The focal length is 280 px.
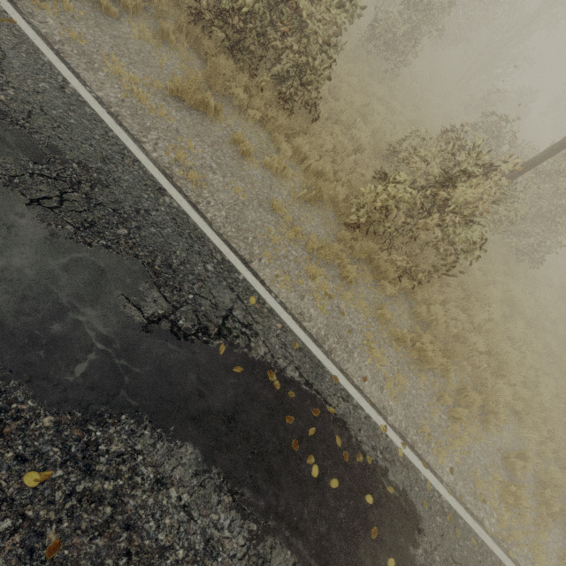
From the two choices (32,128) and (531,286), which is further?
(531,286)

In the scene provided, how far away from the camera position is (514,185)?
8.93 meters

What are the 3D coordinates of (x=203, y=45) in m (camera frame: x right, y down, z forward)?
(-2.06, -6.17, 7.35)

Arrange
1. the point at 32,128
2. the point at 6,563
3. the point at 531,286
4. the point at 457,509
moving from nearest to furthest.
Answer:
1. the point at 6,563
2. the point at 32,128
3. the point at 457,509
4. the point at 531,286

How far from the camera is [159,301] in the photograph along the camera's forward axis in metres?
4.09

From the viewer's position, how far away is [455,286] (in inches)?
355

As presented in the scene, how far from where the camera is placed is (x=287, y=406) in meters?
4.43

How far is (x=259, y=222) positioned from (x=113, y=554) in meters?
5.23

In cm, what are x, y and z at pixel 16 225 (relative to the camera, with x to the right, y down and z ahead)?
(-336, -73, 357)

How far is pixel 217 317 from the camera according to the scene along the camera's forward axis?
14.6 feet

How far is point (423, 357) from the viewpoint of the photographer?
21.9ft

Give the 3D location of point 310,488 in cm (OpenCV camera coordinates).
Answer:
(40, 297, 408)

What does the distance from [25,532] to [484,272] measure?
13117 mm

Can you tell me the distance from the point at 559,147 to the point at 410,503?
9.11 m

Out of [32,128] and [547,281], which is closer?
[32,128]

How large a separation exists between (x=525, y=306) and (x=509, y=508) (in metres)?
6.58

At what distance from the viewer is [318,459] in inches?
170

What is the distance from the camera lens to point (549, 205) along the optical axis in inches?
427

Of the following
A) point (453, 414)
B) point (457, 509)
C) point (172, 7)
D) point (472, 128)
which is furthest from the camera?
point (472, 128)

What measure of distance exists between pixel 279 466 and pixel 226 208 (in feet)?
14.9

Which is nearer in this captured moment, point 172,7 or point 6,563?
point 6,563

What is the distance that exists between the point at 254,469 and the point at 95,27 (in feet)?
28.9
